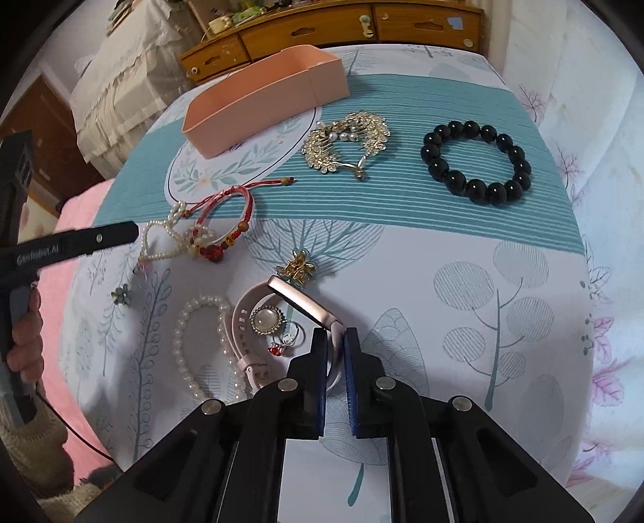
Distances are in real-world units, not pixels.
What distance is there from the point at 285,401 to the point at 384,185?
0.15m

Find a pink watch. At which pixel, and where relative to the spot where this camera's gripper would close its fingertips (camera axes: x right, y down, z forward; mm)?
(303, 301), offset (-16, -24, 0)

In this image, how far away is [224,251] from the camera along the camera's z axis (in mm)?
171

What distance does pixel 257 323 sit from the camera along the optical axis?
140 mm

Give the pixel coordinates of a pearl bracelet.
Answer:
[197,342]

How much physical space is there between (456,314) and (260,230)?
5.50 inches

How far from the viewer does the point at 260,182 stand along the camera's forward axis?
183 mm

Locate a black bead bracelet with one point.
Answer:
(475, 160)

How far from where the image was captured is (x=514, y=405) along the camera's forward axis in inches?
3.75

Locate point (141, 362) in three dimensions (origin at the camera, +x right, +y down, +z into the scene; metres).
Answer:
(-0.165, 0.073, 0.156)

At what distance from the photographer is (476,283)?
0.12 meters

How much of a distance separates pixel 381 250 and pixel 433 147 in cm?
8.9

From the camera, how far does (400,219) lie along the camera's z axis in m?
0.15

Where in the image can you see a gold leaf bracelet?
(345, 141)

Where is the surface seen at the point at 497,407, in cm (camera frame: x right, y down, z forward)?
(8.9, 7.1, 9.8)

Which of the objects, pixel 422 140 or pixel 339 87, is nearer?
pixel 422 140

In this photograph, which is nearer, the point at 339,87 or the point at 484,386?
the point at 484,386

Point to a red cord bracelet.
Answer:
[226,225]

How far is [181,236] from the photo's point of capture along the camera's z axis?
190 millimetres

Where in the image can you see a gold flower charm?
(298,269)

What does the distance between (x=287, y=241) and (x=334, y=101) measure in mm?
174

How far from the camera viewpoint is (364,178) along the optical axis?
0.545 feet

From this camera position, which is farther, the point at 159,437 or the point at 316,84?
the point at 316,84
